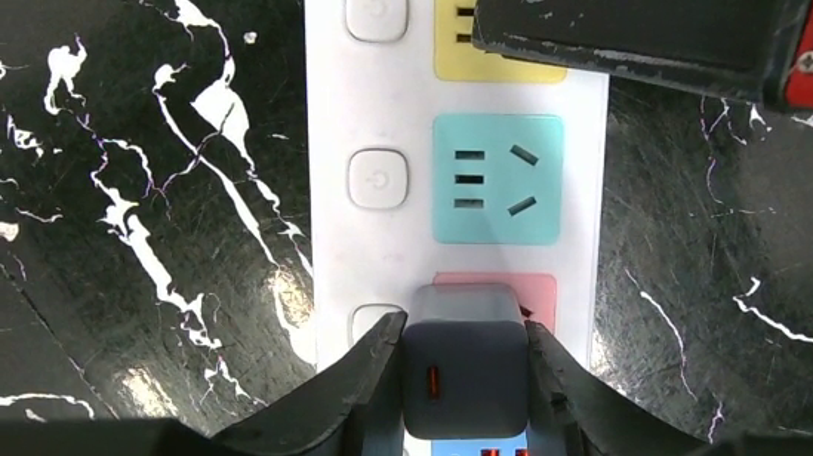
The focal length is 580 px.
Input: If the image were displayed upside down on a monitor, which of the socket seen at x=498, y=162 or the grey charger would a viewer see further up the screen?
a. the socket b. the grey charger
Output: b.
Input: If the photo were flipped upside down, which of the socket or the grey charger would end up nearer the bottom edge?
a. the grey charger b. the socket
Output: b.
